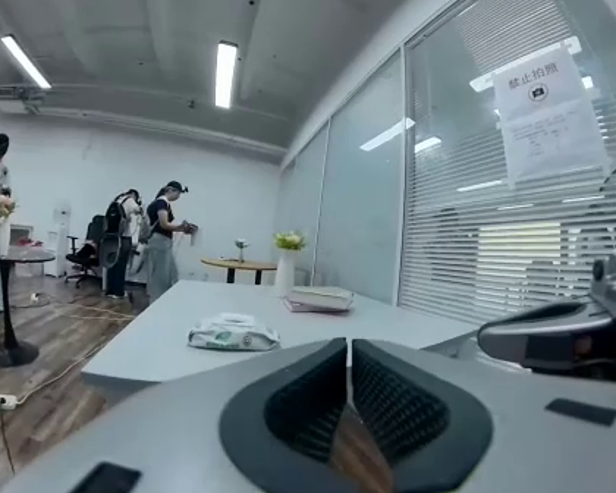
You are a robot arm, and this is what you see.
* **distant one of point [471, 57], point [179, 178]:** point [179, 178]
* **point [276, 97] depth (from camera) (meters):** 3.65
* **camera-to-point [232, 247] distance (meters):** 4.13
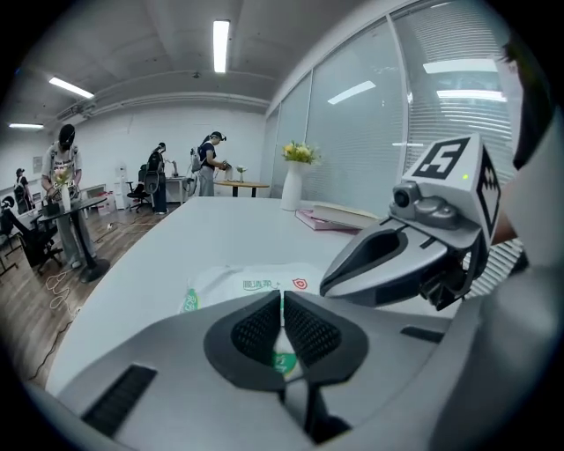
* **distant one of point [329, 277], point [366, 175]:** point [366, 175]
* **point [279, 213] depth (from camera) (meters):** 0.57
* **camera-to-point [308, 102] distance (meters):** 1.24
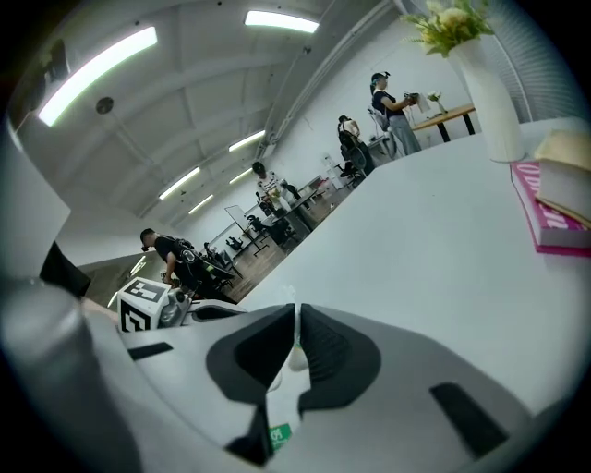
* **distant one of point [362, 116], point [218, 216]:** point [218, 216]
* **point [284, 281] depth (from camera) (meters):** 0.33
* **camera-to-point [398, 271] distance (meters):** 0.16
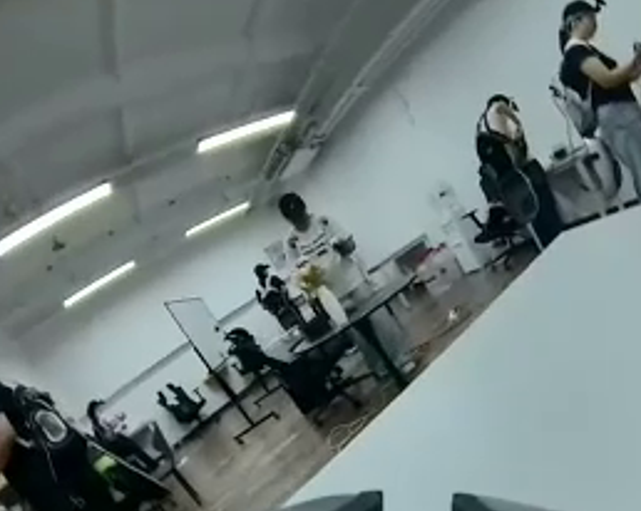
* **distant one of point [428, 219], point [155, 43]:** point [428, 219]
* **point [560, 204] depth (from camera) (meters):** 3.50
* **camera-to-point [498, 88] distance (meters):** 3.60
